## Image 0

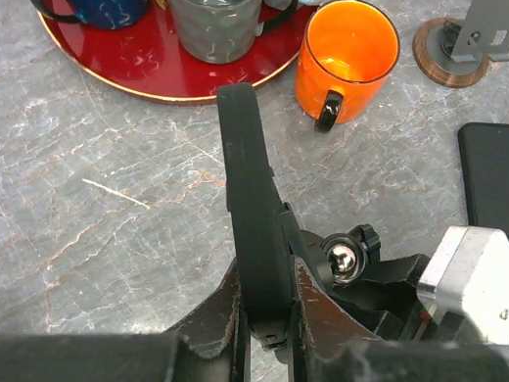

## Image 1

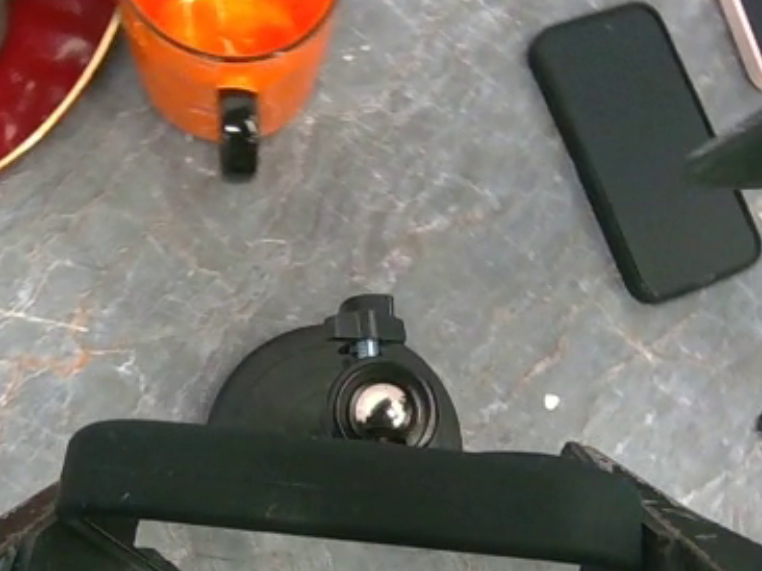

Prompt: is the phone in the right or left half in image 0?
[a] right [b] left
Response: a

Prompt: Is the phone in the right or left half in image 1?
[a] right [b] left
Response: a

